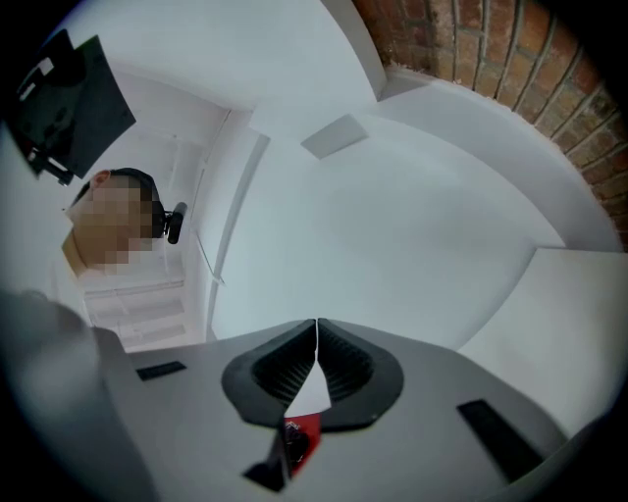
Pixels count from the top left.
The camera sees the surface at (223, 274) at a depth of 132.1 centimetres.
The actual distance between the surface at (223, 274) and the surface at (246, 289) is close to 46.8 centimetres.
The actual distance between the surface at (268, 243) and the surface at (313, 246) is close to 33.6 centimetres.
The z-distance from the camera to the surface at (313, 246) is 68.9 centimetres.
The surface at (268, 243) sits 88.0 centimetres from the camera.
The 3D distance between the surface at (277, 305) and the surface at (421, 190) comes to 91.6 centimetres.
